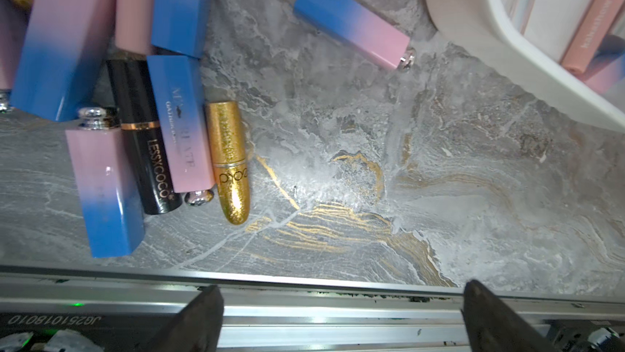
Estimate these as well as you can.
How far apart are the jaw tips and the gradient lipstick at pixel (352,19) in centimeters? Roughly is fine. Answer in JSON.

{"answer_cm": 13}

Is the black lipstick at pixel (141,142) on the gripper's right or left side? Answer in JSON.

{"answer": "left"}

How far forward until the jaws are level with the black lipstick at pixel (141,142) in centimeters? Roughly is fine. Answer in JSON.

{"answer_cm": 6}

What tool-frame translation puts the tip on the glitter lipstick at pixel (228,161) in centimeters? Roughly is fine. Answer in JSON. Positive means left and up and forward.

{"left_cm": 7, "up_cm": 2, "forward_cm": 6}

wrist view, fingers at the black lipstick at pixel (141,142), up or down? Answer in JSON.

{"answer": "up"}

